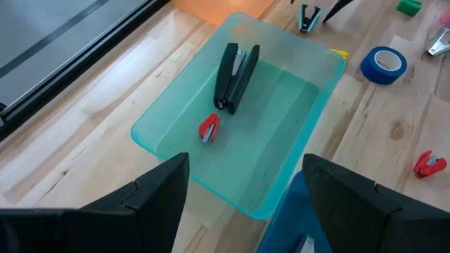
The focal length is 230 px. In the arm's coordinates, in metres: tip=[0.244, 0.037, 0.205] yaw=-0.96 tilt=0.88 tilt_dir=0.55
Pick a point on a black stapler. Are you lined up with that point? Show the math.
Black stapler: pixel (235, 74)
Spot straight below the gripper: (224, 226)
Gap right in the image ≈ 0.015 m
Gap up in the image ≈ 0.214 m
Image right, in the arm's axes = (cos(yaw), sin(yaw)) = (cos(-0.96), sin(-0.96)) = (0.574, -0.819)
Image up, in the arm's axes = (-sin(yaw), cos(yaw)) = (0.819, 0.574)
Move = gap right · image right + gap up · image up = 0.015 · (0.574, -0.819) + 0.214 · (0.819, 0.574) = (0.184, 0.111) m
Goal = tip + move = (0.244, 0.037) + (0.184, 0.111) = (0.428, 0.148) m
Distance to move = √(0.184² + 0.111²) = 0.215 m
Lined up (within 0.02 m)? 0.215 ≥ 0.02, so no
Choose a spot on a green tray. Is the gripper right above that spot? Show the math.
Green tray: pixel (169, 140)
Spot straight below the gripper: (224, 226)
Gap right in the image ≈ -0.081 m
Gap up in the image ≈ 0.116 m
Image right, in the arm's axes = (cos(yaw), sin(yaw)) = (cos(-0.96), sin(-0.96)) = (0.574, -0.819)
Image up, in the arm's axes = (-sin(yaw), cos(yaw)) = (0.819, 0.574)
Move = gap right · image right + gap up · image up = -0.081 · (0.574, -0.819) + 0.116 · (0.819, 0.574) = (0.049, 0.133) m
Goal = tip + move = (0.244, 0.037) + (0.049, 0.133) = (0.293, 0.170) m
Distance to move = √(0.049² + 0.133²) = 0.142 m
Lined up (within 0.02 m)? 0.142 ≥ 0.02, so no
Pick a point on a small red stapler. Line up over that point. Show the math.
Small red stapler: pixel (209, 128)
Spot straight below the gripper: (224, 226)
Gap right in the image ≈ -0.022 m
Gap up in the image ≈ 0.127 m
Image right, in the arm's axes = (cos(yaw), sin(yaw)) = (cos(-0.96), sin(-0.96)) = (0.574, -0.819)
Image up, in the arm's axes = (-sin(yaw), cos(yaw)) = (0.819, 0.574)
Move = gap right · image right + gap up · image up = -0.022 · (0.574, -0.819) + 0.127 · (0.819, 0.574) = (0.091, 0.091) m
Goal = tip + move = (0.244, 0.037) + (0.091, 0.091) = (0.335, 0.128) m
Distance to move = √(0.091² + 0.091²) = 0.129 m
Lined up to begin with (within 0.02 m)? 0.129 ≥ 0.02, so no
